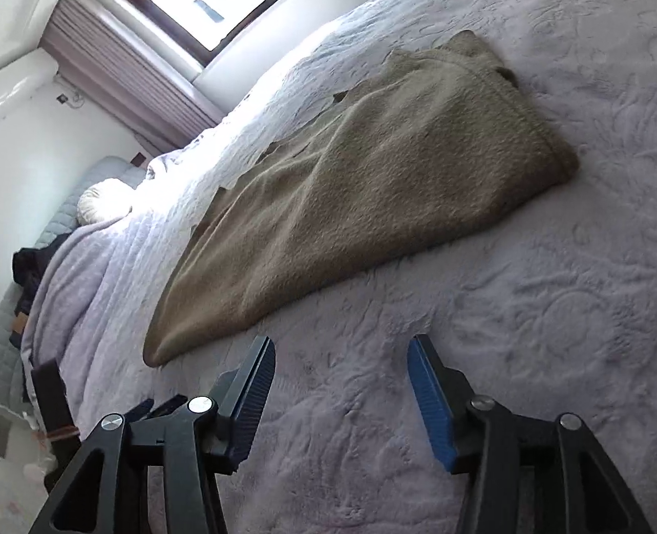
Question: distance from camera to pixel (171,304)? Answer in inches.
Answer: About 13 inches.

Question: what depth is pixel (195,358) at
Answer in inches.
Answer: About 10 inches.

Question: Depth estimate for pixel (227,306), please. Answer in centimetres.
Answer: About 24 centimetres.

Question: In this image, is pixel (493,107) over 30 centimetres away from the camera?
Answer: No.

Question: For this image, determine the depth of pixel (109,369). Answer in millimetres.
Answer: About 537 millimetres.

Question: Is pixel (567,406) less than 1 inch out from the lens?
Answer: No.

